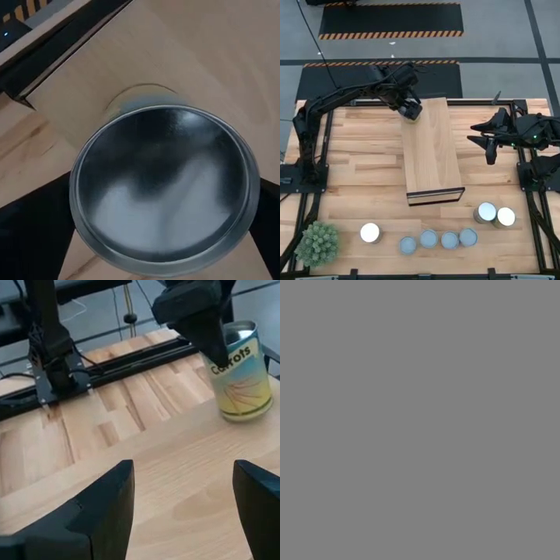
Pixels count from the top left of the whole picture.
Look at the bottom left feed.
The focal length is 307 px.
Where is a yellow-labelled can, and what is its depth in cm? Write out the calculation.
Position in the image: (242, 374)
Edge pixels: (224, 325), (250, 418)
Span in the image = √((250 − 224)² + (418 − 325)²) = 97 px
True span ≈ 11.8 cm
Distance = focal length × true span ÷ span in the image = 307 × 11.8 ÷ 97 = 37.3 cm
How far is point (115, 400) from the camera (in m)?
0.70
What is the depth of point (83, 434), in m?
0.63
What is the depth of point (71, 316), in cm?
323.1
